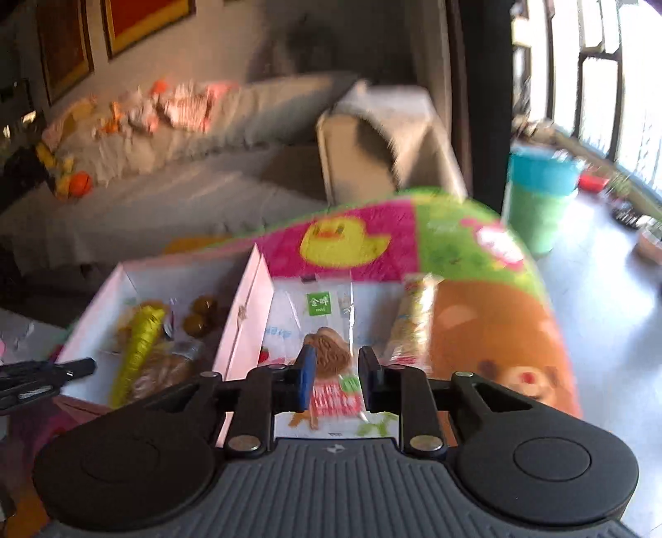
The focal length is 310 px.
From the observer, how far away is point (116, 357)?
262 millimetres

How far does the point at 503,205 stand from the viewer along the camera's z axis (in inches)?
45.36

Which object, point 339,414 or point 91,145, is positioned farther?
point 91,145

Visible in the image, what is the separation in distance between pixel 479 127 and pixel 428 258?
85.5cm

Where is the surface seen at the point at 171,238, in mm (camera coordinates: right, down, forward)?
(-486, -122, 815)

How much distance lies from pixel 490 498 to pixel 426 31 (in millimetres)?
1044

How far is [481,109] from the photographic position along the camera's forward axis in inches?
33.92

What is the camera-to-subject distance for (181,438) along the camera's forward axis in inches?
2.10

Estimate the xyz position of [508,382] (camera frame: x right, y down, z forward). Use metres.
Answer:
(0.145, 0.086, 0.220)

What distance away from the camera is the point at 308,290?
35.2 centimetres

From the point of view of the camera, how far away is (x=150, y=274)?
33.0cm

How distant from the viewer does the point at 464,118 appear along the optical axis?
81.0cm

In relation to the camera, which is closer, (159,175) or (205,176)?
(205,176)

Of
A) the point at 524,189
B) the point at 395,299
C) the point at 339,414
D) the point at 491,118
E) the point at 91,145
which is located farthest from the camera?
the point at 91,145

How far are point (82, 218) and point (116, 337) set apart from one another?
118.8 cm

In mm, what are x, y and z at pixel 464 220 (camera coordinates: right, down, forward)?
(189, -88, 422)

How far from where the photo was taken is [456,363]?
9.67 inches

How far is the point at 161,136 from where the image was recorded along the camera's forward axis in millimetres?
1240

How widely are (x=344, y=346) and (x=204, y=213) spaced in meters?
0.68

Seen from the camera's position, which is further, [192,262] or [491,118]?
[491,118]

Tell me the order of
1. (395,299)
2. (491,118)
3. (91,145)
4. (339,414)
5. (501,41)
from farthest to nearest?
(91,145)
(491,118)
(501,41)
(395,299)
(339,414)

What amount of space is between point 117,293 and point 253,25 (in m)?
1.44

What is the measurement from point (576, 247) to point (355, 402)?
1.62 meters
